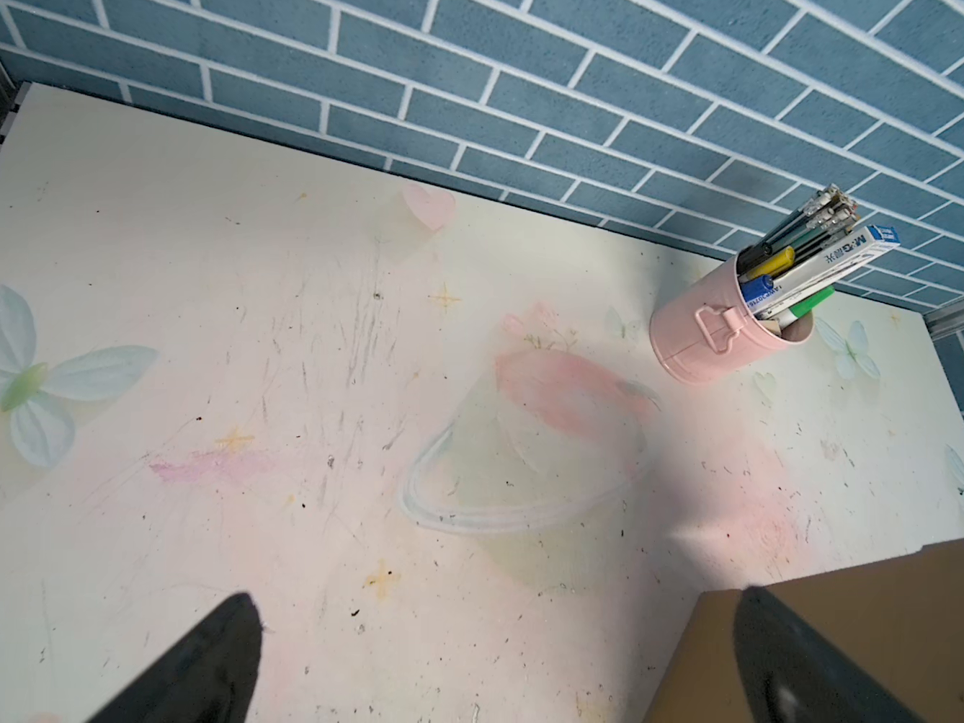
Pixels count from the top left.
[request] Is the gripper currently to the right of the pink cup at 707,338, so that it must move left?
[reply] no
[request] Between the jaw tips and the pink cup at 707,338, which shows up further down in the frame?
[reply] the jaw tips
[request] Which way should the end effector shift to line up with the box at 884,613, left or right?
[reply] right
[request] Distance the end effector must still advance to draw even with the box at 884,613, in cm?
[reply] 9.9 centimeters
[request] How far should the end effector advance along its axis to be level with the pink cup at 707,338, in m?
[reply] 0.346 meters
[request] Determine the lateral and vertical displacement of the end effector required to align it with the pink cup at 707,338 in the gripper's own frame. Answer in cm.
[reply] right: 20.9 centimeters and down: 12.6 centimeters
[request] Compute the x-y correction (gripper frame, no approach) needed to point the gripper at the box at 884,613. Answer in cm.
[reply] right: 20.5 centimeters and down: 14.7 centimeters
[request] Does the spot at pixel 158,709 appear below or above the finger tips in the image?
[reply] below
